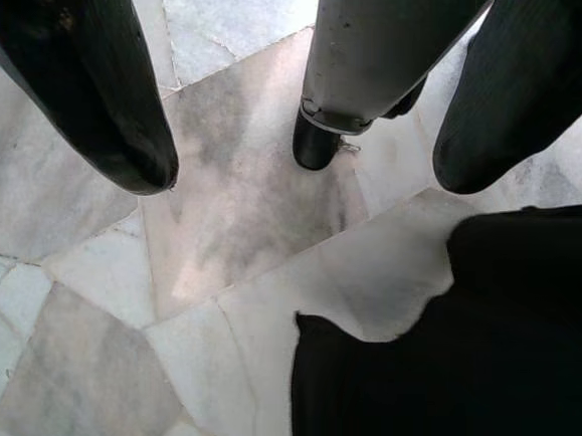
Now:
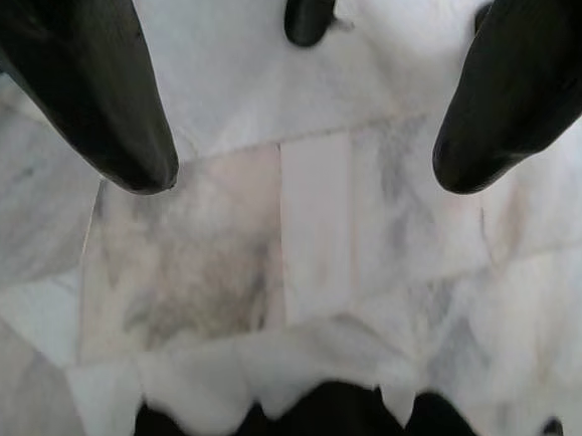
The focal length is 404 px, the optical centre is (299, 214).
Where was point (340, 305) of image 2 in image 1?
[420, 181]
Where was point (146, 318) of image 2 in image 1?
[219, 248]
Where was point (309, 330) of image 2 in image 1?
[395, 217]
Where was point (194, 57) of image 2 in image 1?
out of view
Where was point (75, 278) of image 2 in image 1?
[137, 221]
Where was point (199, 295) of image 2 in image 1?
[269, 208]
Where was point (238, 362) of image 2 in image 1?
[329, 273]
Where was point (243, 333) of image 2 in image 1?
[326, 237]
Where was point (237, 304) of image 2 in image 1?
[312, 207]
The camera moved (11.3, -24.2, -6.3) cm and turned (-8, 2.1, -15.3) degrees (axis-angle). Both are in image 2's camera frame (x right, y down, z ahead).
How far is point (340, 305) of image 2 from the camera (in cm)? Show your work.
Match in image 1: (420, 181)
Lens distortion: small
Corrected for the turn = (420, 181) rotated by (8, -2.1, 15.3) degrees = (418, 156)
Shift in y = 156 - 305 = -149 px
Pixels from centre = 156 - 214 = -58 px
Depth = (focal length · move down - pixels from centre · move ahead) / shift = (404 · (-24.2) - (-58) · (-6.3)) / (-149) = (-9776.8 - 365.4) / (-149) = -10142.2 / (-149) = 68.1 cm
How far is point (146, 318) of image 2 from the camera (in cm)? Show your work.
Match in image 1: (219, 248)
Lens distortion: small
Corrected for the turn = (219, 248) rotated by (8, -2.1, 15.3) degrees = (205, 168)
Shift in y = 168 - 318 = -150 px
Pixels from centre = 168 - 214 = -46 px
Depth = (focal length · move down - pixels from centre · move ahead) / shift = (404 · (-24.2) - (-46) · (-6.3)) / (-150) = (-9776.8 - 289.8) / (-150) = -10066.6 / (-150) = 67.1 cm
